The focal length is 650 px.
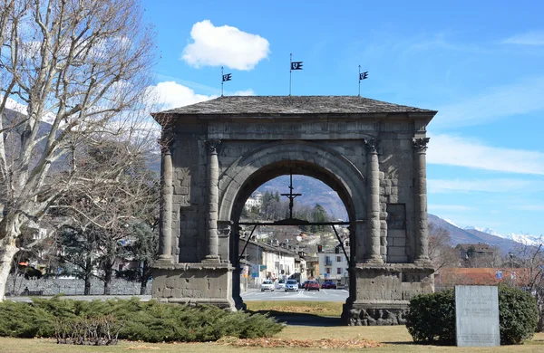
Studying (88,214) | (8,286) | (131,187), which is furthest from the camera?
(8,286)

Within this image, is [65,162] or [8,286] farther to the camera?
[8,286]

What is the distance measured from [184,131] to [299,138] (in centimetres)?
487

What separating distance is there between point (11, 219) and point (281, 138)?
11.3 metres

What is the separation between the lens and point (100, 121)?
21.2 m

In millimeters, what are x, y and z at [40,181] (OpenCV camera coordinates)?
(-7365, 159, 20625)

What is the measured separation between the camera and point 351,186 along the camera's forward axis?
87.6 ft

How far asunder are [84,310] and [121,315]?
112cm

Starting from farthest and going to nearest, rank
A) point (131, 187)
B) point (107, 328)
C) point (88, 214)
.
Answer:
point (131, 187), point (88, 214), point (107, 328)

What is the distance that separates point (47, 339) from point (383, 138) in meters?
15.8

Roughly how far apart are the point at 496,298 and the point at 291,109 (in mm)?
13276

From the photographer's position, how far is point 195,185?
27125mm

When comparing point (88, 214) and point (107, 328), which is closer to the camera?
point (107, 328)

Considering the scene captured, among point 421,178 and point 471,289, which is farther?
point 421,178

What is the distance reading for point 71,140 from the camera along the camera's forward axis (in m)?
20.8

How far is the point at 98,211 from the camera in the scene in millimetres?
26734

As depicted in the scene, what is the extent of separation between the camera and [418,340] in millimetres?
18062

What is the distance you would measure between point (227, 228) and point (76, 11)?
10.5 metres

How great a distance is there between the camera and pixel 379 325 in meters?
25.3

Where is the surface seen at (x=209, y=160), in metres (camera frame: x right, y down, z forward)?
(-2.56, -0.66, 26.78)

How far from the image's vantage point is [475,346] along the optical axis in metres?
16.3

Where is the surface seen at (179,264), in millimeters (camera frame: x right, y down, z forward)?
(-3713, 3567, 26172)

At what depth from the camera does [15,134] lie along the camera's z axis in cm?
2619
